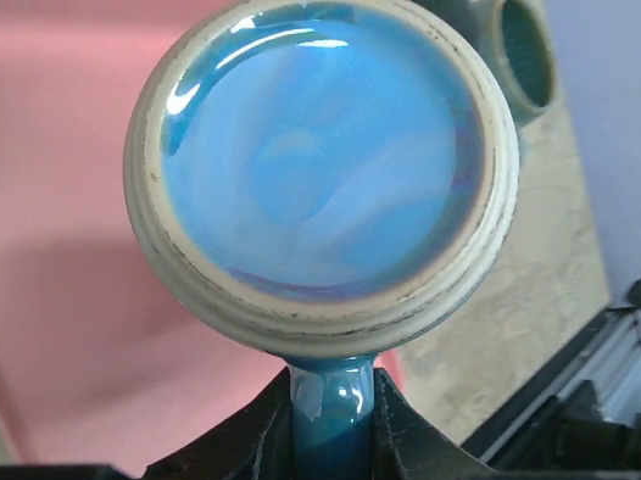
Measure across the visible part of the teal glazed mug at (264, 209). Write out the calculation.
Physical span ≈ 7.5 cm
Edge pixels: (127, 139), (456, 307)
Apparent span = √((456 − 127)² + (307 − 139)²) = 369 px
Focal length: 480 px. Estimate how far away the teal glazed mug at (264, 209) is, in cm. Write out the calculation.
Depth = focal length × physical span ÷ apparent span = 480 × 7.5 ÷ 369 = 9.8 cm
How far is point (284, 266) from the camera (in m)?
0.09
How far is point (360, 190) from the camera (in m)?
0.10
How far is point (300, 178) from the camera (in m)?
0.10
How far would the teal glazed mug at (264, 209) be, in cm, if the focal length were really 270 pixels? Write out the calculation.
Depth = focal length × physical span ÷ apparent span = 270 × 7.5 ÷ 369 = 5.5 cm
